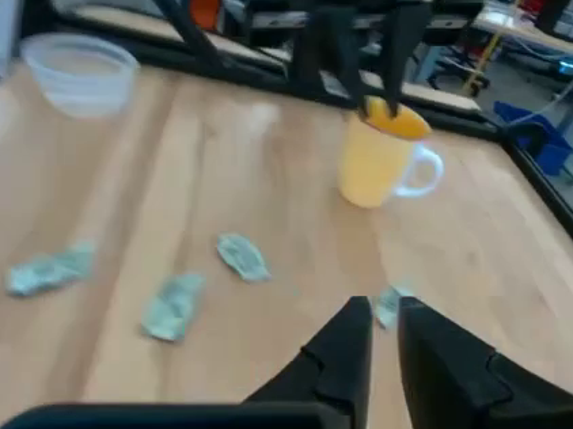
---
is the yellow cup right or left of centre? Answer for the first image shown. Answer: Right.
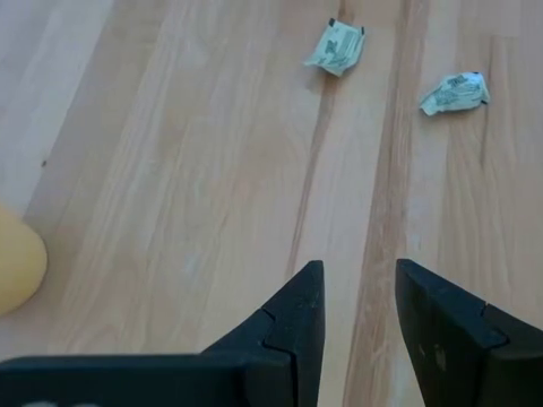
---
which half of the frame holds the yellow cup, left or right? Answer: Left.
